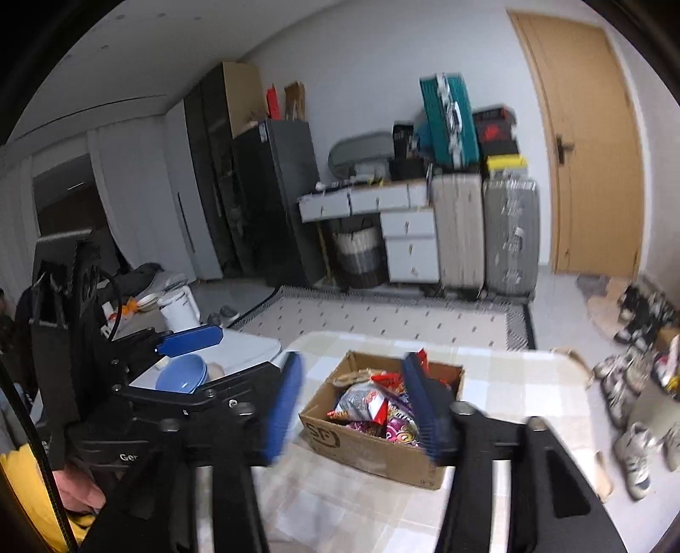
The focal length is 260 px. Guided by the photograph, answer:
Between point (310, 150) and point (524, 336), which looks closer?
point (524, 336)

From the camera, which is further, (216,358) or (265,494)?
(216,358)

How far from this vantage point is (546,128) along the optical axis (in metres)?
1.275

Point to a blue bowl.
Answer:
(182,374)

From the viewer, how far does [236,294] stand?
2.613m

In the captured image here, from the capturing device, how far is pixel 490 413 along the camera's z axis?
382 millimetres

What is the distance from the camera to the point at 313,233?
2303 mm

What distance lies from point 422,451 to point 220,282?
3377mm

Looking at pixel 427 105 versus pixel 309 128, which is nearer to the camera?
pixel 427 105

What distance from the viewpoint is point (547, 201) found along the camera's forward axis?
5.125 ft

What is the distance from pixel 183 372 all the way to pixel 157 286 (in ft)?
4.485

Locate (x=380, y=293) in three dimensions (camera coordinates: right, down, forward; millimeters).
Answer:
(230, -3, 2041)

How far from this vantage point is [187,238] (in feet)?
10.125

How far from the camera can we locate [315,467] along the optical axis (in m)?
0.356

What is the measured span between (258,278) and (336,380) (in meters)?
2.668

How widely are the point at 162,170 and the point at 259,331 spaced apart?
287.2 centimetres

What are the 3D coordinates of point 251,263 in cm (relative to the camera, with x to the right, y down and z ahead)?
(-110.9, -33.1, 275.3)

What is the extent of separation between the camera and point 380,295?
6.535 feet

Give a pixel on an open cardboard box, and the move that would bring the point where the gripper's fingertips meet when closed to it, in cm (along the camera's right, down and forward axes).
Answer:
(373, 447), offset (2.6, 15.1, 14.9)
